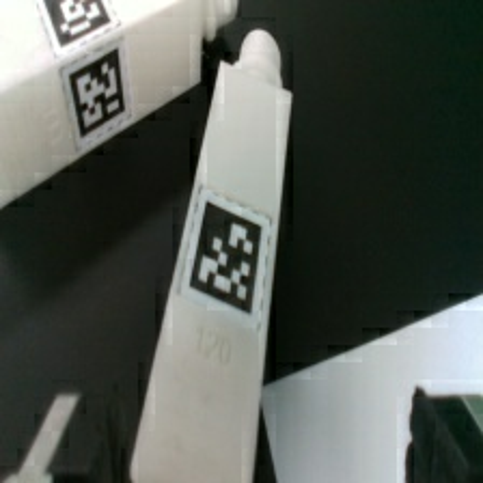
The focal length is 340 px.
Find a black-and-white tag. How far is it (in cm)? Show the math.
Position in the image: (225, 268)
Edges: (188, 246), (267, 260)
Apparent size = √((267 − 188)² + (260 − 246)²) = 80 px
Physical size ≈ 2.6 cm
Depth = focal length × physical size / apparent size = 340 × 2.6 / 80 = 11.1 cm
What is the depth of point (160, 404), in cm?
9.1
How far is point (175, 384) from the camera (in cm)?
9.4
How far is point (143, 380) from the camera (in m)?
0.12
